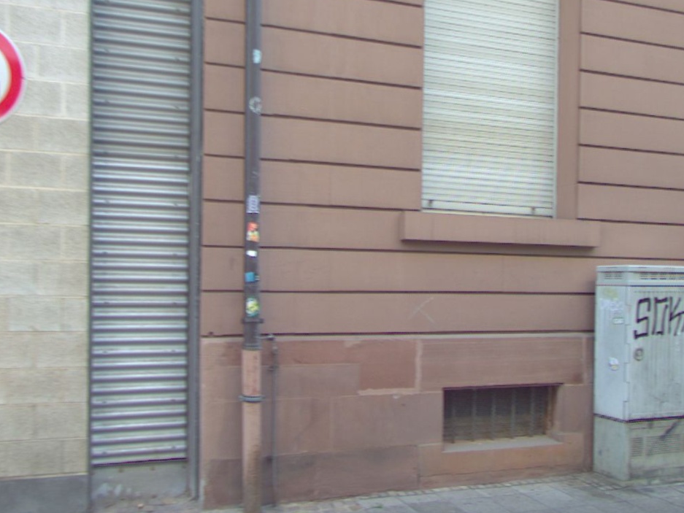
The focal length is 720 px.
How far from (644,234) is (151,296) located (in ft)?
12.5

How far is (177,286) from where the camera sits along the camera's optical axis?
4577 mm

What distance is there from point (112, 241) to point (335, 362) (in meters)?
1.60

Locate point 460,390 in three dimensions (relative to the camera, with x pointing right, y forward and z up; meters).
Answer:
(0.85, 5.34, -0.95)

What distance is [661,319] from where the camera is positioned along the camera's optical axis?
5.36 m

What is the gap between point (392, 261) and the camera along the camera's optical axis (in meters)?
4.96

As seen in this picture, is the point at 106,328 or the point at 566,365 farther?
the point at 566,365

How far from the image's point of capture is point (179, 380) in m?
4.58

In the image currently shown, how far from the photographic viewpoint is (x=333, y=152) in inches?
189

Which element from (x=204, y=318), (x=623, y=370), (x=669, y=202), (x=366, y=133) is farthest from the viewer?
(x=669, y=202)

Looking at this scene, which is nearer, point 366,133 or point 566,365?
point 366,133

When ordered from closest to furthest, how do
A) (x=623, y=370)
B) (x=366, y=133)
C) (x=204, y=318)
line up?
1. (x=204, y=318)
2. (x=366, y=133)
3. (x=623, y=370)

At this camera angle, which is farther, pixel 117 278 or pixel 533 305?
pixel 533 305

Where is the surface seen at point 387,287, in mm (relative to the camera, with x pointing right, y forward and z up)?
(300, 4969, -205)

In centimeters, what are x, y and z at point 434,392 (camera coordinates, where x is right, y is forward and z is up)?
(63, 500, -90)

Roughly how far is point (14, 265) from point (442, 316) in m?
2.81

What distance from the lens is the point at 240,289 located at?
14.9 ft

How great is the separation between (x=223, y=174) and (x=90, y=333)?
1230 millimetres

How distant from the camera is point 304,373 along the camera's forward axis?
4.62 metres

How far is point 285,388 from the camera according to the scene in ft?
14.9

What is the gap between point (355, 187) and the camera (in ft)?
15.9

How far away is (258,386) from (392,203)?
1.54m

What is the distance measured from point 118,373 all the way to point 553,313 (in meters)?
3.15
